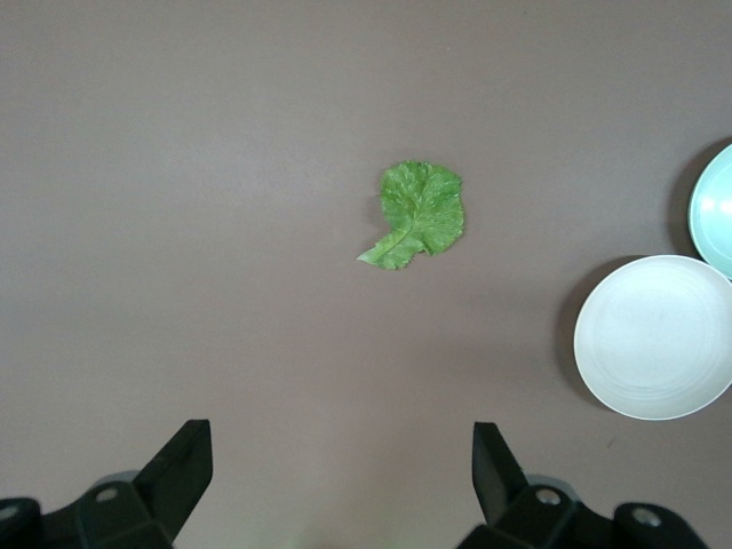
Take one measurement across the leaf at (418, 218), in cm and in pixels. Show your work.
Physical size: about 13.9 cm
Edge pixels: (404, 266), (434, 166)
Apparent size = sqrt((434 - 404)^2 + (266 - 166)^2) = 104 px
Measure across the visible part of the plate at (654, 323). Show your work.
Physical size: about 22.5 cm
Edge pixels: (653, 256), (653, 419)
Apparent size = 419 - 256 = 163 px
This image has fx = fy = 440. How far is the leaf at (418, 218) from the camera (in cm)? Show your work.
Distance from the camera = focal length * physical size / apparent size = 440 * 13.9 / 104 = 58.8 cm
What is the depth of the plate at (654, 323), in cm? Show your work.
Distance from the camera = focal length * physical size / apparent size = 440 * 22.5 / 163 = 60.7 cm
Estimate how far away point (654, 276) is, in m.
0.592
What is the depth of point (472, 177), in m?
0.598
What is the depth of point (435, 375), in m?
0.638
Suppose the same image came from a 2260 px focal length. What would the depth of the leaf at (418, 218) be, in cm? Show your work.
Distance from the camera = focal length * physical size / apparent size = 2260 * 13.9 / 104 = 302.1 cm
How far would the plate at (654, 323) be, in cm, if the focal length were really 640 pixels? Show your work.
Distance from the camera = focal length * physical size / apparent size = 640 * 22.5 / 163 = 88.3 cm
